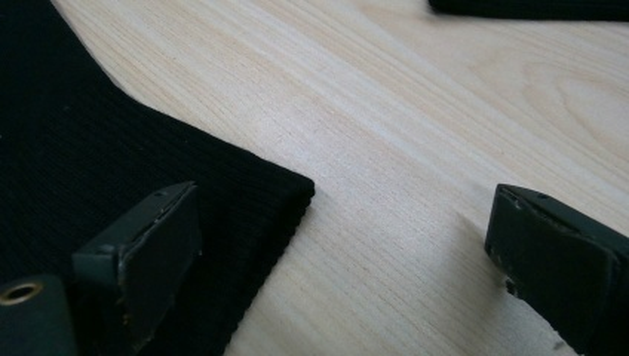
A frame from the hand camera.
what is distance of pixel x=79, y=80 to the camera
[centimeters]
~12.4 centimeters
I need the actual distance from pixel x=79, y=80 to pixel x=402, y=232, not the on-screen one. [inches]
~5.2 inches
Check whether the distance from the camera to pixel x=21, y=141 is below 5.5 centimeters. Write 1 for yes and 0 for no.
0
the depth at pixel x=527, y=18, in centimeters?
~14.8 centimeters
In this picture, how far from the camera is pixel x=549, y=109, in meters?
~0.125 meters
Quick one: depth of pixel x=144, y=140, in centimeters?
~10.6 centimeters
